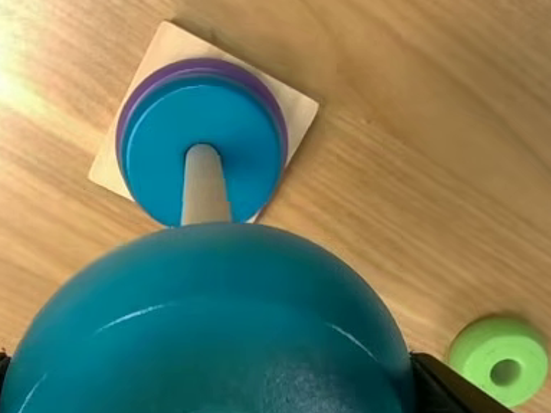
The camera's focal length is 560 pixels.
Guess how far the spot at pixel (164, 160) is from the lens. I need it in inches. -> 8.7 inches
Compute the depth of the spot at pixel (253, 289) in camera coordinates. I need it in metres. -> 0.073 metres
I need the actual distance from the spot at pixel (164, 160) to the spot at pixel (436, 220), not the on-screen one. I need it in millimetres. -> 162 millimetres
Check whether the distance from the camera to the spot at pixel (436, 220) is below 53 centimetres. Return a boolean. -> True
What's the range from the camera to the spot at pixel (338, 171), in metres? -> 0.298 metres
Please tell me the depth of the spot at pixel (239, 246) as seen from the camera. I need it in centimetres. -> 7.8 centimetres
